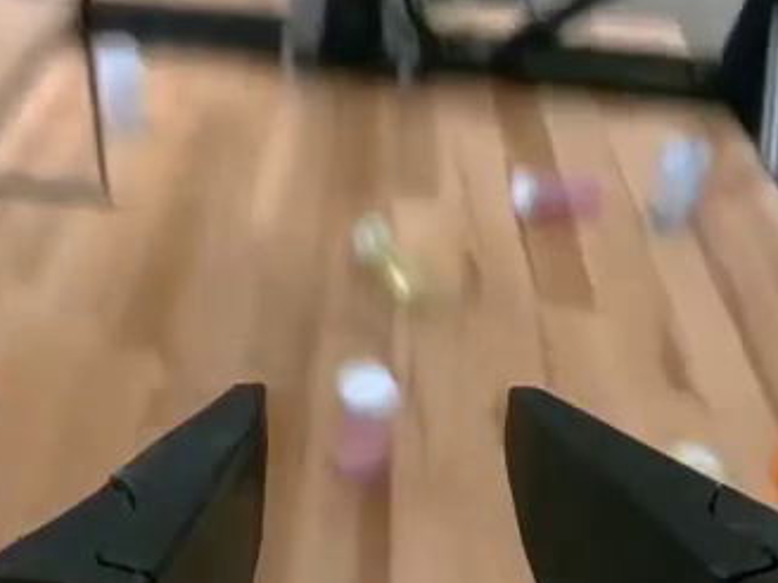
Query: aligned with the small white cap at pixel (364, 380) within 5 centimetres?
1) No 2) Yes
Result: 1) No
Query: How far in the gripper's pointing direction does the small white cap at pixel (364, 380) lie beyond the fingertips?
1) 46.6 centimetres 2) 22.2 centimetres
Result: 2) 22.2 centimetres
